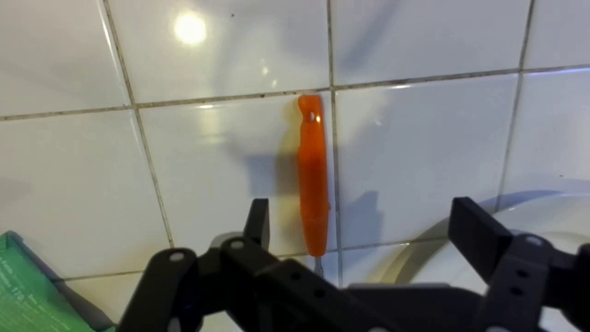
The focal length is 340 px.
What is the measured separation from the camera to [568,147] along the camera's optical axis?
217 mm

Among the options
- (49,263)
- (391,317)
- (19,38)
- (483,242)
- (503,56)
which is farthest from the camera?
(49,263)

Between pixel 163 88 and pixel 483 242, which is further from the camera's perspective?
pixel 163 88

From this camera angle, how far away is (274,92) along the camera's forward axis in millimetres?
190

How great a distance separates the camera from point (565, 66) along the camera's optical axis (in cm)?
19.7

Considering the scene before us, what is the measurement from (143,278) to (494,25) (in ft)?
0.679

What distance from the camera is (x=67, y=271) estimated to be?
0.228 m

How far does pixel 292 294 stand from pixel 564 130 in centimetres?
21.9

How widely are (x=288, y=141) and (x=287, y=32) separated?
0.060 m

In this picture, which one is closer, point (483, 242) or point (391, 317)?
point (391, 317)

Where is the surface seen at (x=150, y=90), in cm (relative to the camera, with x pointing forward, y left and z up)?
(18.5, 8.1, 4.3)

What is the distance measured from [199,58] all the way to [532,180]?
0.730ft

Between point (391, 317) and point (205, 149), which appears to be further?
point (205, 149)

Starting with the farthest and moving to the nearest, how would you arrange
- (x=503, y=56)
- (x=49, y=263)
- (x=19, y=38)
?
(x=49, y=263)
(x=503, y=56)
(x=19, y=38)

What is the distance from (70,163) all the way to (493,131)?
0.255m

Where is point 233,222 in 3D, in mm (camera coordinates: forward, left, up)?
(220, 42, -35)

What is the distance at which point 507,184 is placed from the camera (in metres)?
0.224

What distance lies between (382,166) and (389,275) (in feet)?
0.286

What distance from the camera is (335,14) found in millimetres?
177

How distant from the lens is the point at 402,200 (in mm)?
223

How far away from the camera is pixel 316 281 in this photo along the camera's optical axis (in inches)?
3.51

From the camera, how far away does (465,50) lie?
0.189 meters

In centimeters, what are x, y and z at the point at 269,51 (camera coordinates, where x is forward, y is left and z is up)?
(18.1, 1.5, 6.3)
